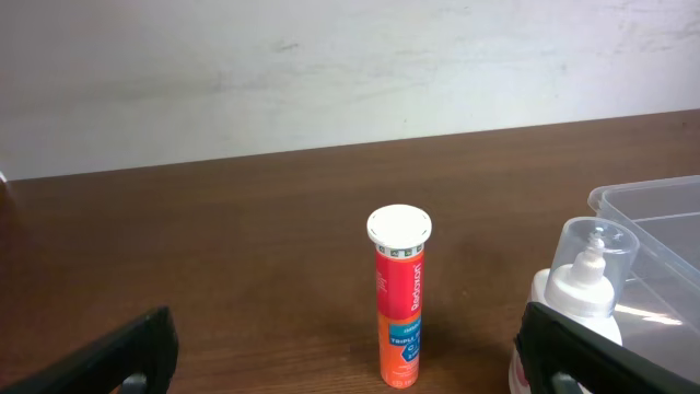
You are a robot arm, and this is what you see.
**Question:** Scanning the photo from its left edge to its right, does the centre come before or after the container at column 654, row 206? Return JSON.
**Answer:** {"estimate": "before"}

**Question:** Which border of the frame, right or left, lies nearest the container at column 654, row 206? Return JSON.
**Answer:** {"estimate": "right"}

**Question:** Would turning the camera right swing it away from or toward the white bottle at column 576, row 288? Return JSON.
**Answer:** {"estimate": "toward"}

